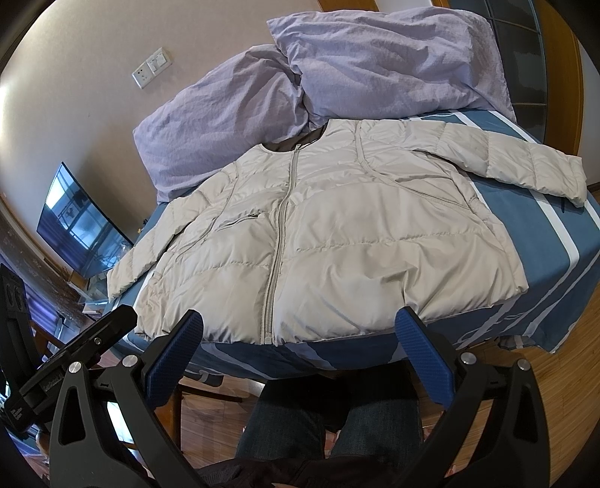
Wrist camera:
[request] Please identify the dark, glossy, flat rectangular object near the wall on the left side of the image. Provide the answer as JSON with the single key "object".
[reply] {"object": "flat-screen display"}
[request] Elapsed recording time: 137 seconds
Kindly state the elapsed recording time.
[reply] The elapsed recording time is 137 seconds.
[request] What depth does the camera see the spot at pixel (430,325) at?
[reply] approximately 6.8 inches
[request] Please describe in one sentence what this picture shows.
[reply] The picture shows a wide-angle view of a cream puffer jacket laid out on a bed with two pillows, with the black jaws of a gripper in the foreground.
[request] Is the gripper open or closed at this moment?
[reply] The gripper is open.
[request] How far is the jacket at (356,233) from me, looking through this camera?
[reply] approximately 9.9 inches
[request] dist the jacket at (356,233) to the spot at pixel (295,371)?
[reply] approximately 7.4 inches
